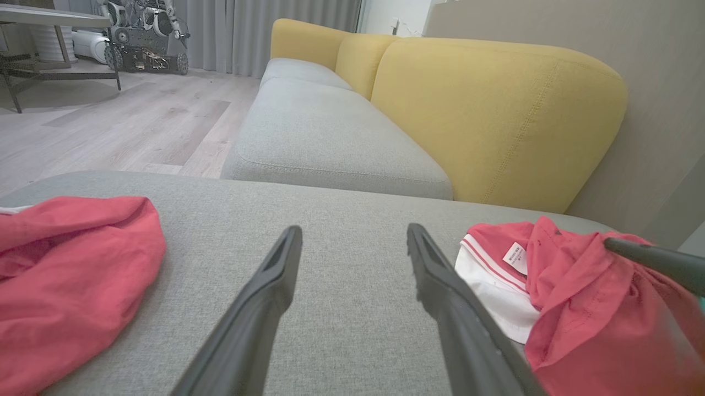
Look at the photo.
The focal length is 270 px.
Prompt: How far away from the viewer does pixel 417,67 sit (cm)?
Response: 103 centimeters

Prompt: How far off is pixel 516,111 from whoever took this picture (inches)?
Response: 23 inches

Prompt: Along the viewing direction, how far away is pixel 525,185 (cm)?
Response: 64 centimeters

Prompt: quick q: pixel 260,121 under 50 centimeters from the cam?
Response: no

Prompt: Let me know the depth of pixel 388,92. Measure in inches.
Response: 50 inches

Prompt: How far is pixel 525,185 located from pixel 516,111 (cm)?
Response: 18 centimeters

